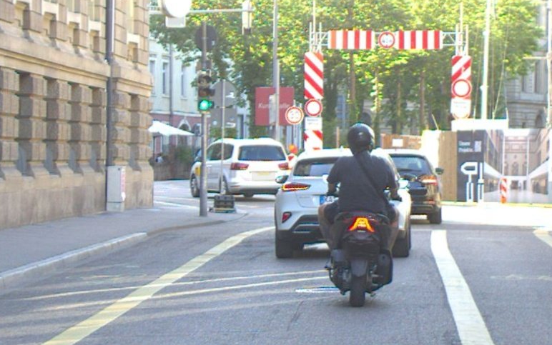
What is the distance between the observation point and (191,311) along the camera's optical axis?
22.3 meters

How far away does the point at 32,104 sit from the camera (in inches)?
1631

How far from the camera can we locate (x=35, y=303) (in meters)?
23.7

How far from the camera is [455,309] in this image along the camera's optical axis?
2243cm

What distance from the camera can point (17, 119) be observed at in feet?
132

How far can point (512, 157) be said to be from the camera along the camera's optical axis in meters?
65.2

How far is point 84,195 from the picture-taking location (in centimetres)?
4725

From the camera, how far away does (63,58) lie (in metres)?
44.6

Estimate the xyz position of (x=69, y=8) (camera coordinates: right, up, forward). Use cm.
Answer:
(-386, 304, 4574)

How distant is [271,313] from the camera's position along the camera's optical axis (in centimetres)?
2197
